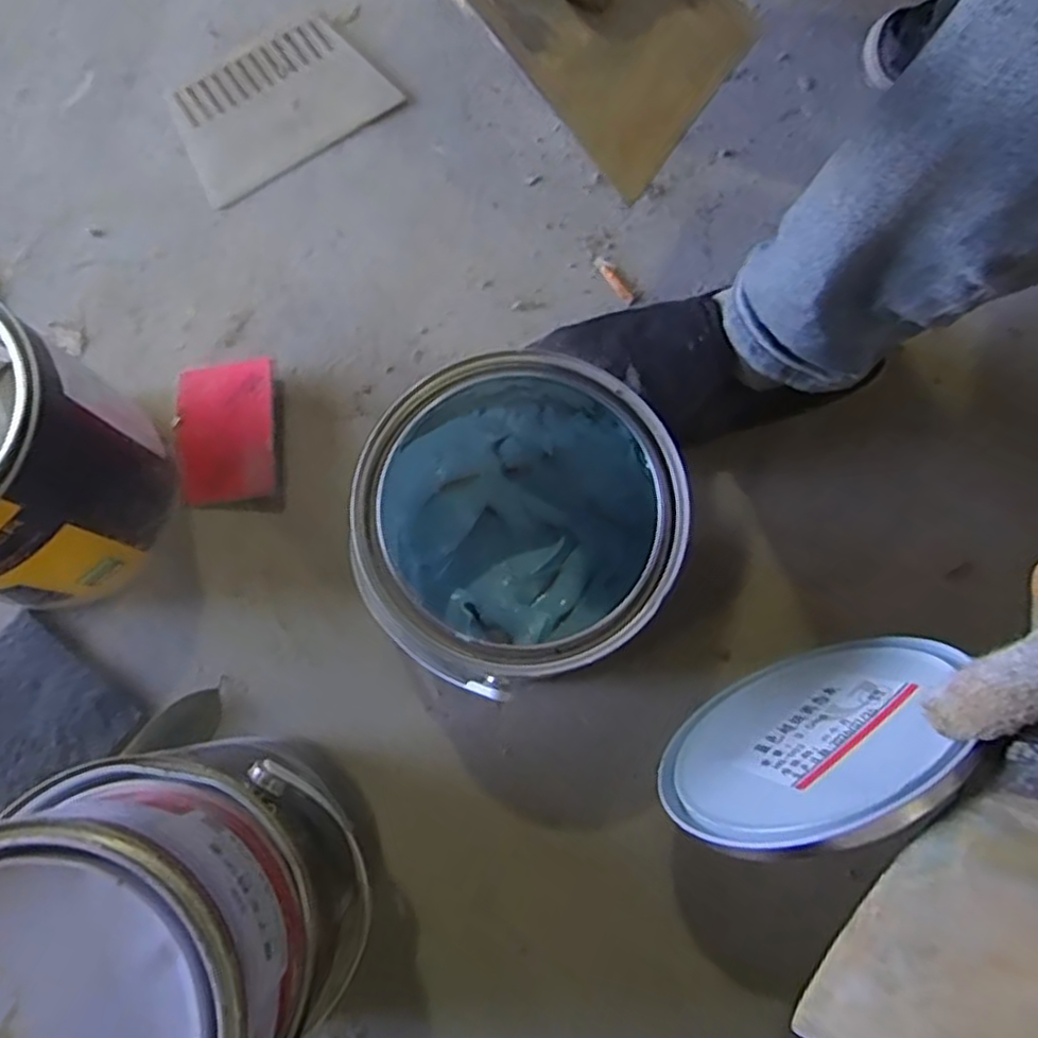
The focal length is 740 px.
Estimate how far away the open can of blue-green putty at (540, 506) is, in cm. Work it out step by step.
Edges: (500, 351), (500, 703)
Real size ≈ 20.1 cm
Size in the image = 703 - 351 = 352 px
Depth = focal length × real size / size in the image = 740 × 20.1 / 352 = 42.3 cm
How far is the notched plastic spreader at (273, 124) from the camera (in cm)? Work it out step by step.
Edges: (188, 157), (363, 55)
Real size ≈ 15.8 cm
Size in the image = √((363 - 188)² + (157 - 55)²) = 203 px
Depth = focal length × real size / size in the image = 740 × 15.8 / 203 = 57.6 cm
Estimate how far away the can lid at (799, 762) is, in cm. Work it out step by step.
Edges: (658, 792), (982, 747)
Real size ≈ 15.0 cm
Size in the image = √((982 - 658)² + (792 - 747)²) = 327 px
Depth = focal length × real size / size in the image = 740 × 15.0 / 327 = 33.9 cm
